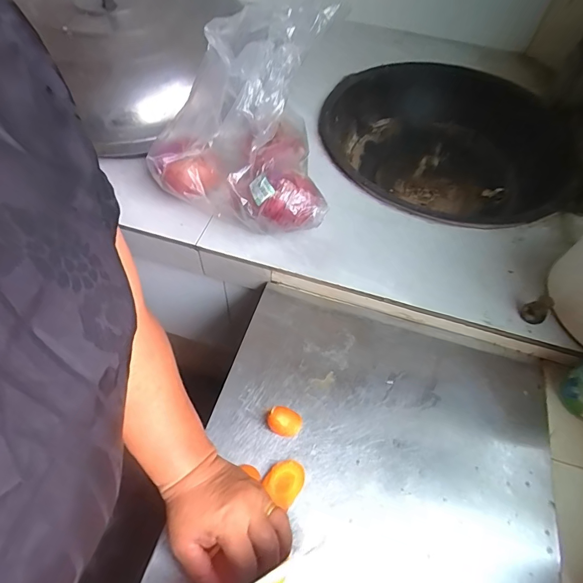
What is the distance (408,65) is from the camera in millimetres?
805

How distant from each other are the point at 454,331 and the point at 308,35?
0.437 m

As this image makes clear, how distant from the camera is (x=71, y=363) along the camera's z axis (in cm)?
17.5

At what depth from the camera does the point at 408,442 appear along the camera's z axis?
465mm

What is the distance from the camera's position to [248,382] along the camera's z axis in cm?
49.9

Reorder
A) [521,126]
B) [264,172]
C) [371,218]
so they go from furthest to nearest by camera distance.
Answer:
1. [521,126]
2. [371,218]
3. [264,172]

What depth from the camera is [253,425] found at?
0.466 metres

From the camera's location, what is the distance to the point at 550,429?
1.587ft

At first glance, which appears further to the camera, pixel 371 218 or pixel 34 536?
pixel 371 218

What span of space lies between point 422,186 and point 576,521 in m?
0.603

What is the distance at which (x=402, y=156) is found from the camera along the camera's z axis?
897mm

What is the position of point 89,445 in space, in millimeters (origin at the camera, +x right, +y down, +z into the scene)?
(-88, 67, 175)

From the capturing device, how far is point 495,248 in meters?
0.582

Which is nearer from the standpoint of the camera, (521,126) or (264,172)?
(264,172)

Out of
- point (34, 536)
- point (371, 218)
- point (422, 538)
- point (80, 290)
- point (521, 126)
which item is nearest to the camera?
point (34, 536)

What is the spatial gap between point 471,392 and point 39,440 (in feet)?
1.594

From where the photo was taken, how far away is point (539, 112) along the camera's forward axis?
0.773 m

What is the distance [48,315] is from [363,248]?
1.527ft

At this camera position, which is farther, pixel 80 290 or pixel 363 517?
pixel 363 517

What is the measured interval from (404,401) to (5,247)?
44.4 centimetres

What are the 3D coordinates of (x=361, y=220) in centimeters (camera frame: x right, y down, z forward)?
(10.6, -10.8, 61.3)

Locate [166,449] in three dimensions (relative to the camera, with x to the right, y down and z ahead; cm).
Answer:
(-11.2, 14.1, 36.1)

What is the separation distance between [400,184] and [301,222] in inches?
15.60
